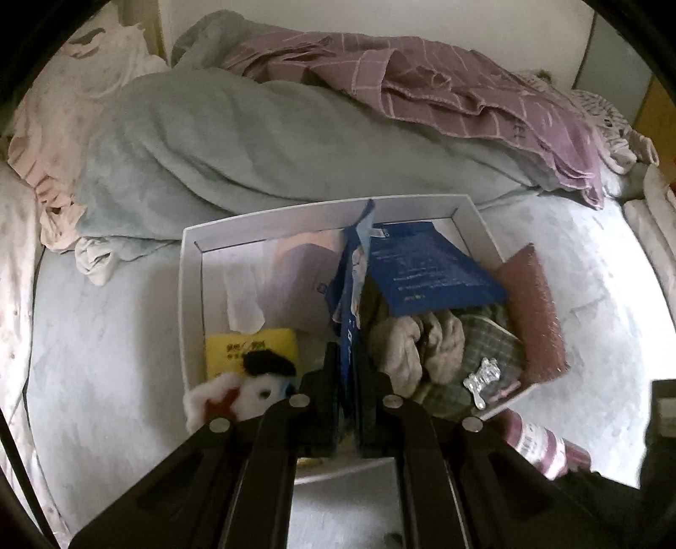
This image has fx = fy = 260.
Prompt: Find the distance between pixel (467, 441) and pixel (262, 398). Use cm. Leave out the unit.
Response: 10.6

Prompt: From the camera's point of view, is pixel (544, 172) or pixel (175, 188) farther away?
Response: pixel (544, 172)

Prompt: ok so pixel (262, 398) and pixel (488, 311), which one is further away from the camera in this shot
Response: pixel (488, 311)

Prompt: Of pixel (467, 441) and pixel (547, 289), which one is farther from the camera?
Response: pixel (547, 289)

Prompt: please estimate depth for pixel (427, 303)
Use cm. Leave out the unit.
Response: 14.2

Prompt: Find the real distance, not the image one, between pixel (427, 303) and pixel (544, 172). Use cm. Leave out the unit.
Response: 31.0

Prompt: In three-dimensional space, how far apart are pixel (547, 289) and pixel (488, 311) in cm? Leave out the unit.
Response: 4.8

